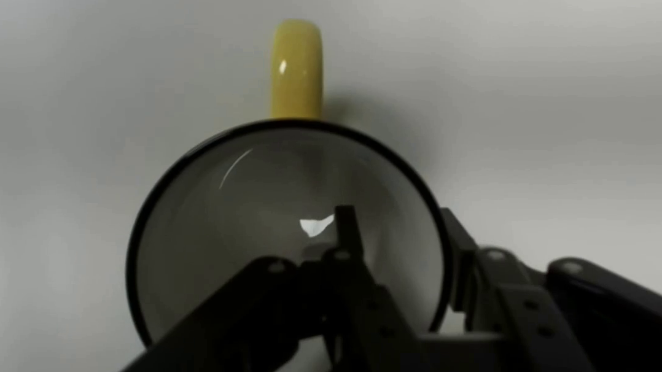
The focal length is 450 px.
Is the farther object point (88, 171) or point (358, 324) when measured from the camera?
point (88, 171)

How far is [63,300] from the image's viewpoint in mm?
229

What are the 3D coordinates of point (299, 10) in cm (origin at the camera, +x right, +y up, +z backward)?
(-1.5, 8.2, -21.0)

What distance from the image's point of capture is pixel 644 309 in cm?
10.5

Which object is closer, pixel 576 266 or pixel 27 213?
pixel 576 266

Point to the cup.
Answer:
(250,205)

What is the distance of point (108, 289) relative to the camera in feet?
0.752

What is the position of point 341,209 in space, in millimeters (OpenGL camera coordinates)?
(4, -8, -164)

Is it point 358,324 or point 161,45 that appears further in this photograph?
point 161,45

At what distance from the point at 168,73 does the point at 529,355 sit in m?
0.190

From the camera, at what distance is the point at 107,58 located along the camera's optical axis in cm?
20.7

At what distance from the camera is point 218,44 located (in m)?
0.210

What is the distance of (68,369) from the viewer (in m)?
0.237

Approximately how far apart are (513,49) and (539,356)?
17.8 centimetres

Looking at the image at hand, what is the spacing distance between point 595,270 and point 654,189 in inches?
6.22

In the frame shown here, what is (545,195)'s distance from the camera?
0.777ft

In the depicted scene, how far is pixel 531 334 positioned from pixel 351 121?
0.148 metres

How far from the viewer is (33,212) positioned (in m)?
0.218
